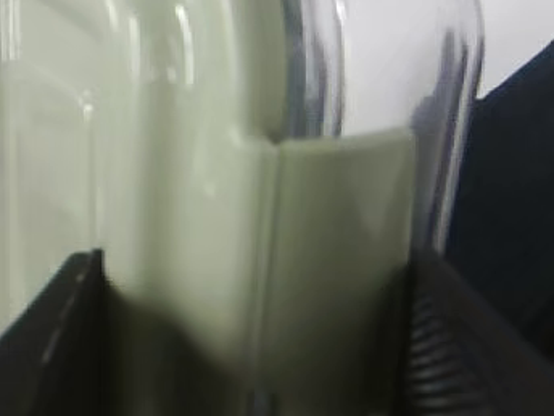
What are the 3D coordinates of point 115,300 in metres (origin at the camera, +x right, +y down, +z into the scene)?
(-0.022, 0.012, 0.107)

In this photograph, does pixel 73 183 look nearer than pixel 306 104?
No

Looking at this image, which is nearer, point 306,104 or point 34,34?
point 306,104

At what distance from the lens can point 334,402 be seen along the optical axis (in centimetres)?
11.2

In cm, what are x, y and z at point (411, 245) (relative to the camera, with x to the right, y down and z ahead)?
(1.9, 0.5, 11.2)

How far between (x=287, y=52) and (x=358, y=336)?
40mm

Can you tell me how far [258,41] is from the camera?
91mm

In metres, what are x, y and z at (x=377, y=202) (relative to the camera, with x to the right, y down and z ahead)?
(0.013, -0.001, 0.101)

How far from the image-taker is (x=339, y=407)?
113mm

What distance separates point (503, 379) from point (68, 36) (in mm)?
77

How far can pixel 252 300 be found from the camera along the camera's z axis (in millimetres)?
99

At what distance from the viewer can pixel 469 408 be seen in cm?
8.1

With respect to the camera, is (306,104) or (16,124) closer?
(306,104)

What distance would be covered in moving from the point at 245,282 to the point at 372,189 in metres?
0.020

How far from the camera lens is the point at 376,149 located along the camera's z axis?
98 millimetres

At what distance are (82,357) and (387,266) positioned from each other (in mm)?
40

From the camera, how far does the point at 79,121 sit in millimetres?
120

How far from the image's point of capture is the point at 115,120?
10.5 cm

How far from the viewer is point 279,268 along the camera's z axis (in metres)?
0.098

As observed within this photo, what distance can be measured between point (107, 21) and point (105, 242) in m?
0.032
